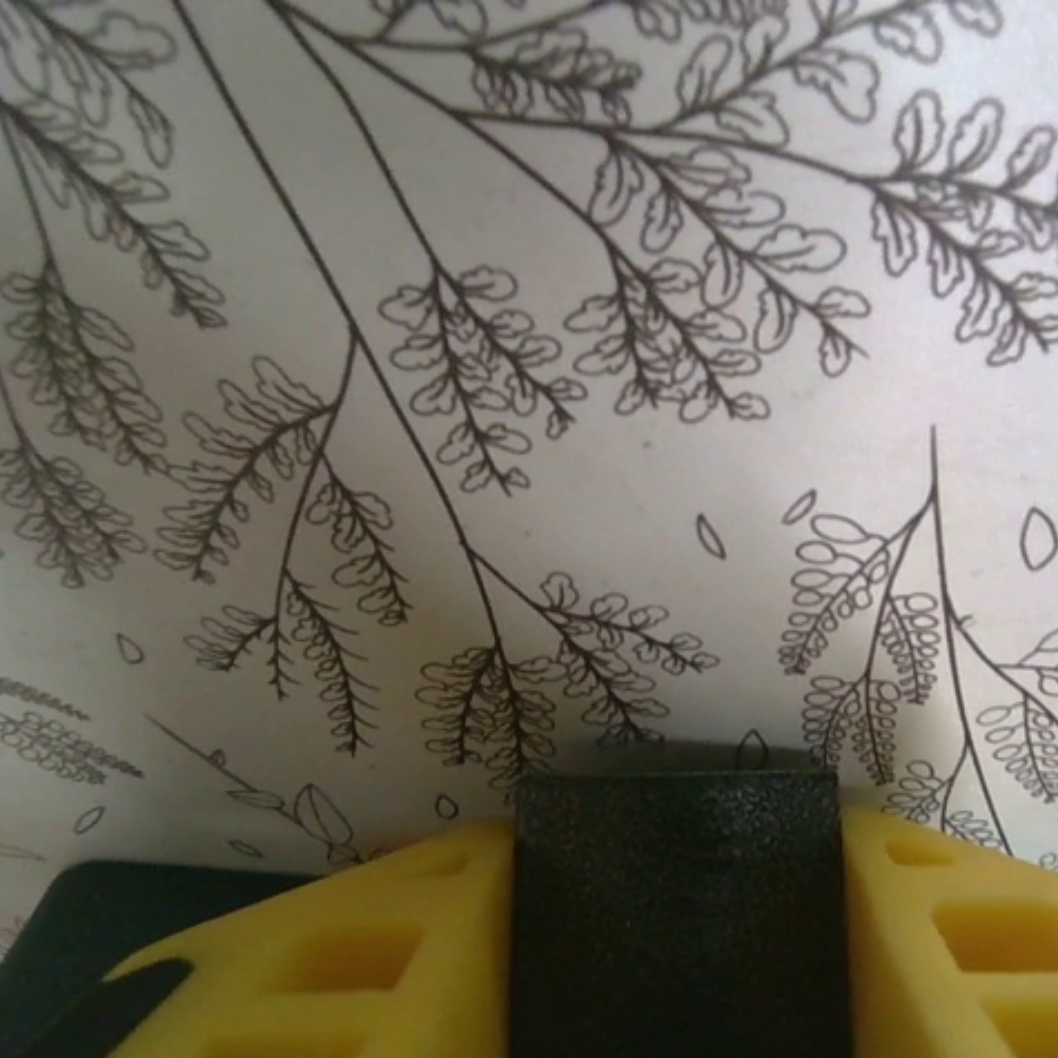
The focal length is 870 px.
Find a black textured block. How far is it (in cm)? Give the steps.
Pixel: (680, 900)
Edges: (513, 919), (845, 919)
Size in pixels = 845 − 513 = 332 px
Actual size ≈ 3.1 cm
Distance = focal length × actual size ÷ size in pixels = 870 × 3.1 ÷ 332 = 8.1 cm
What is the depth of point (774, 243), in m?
0.058
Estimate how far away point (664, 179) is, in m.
0.056
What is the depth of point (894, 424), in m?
0.066
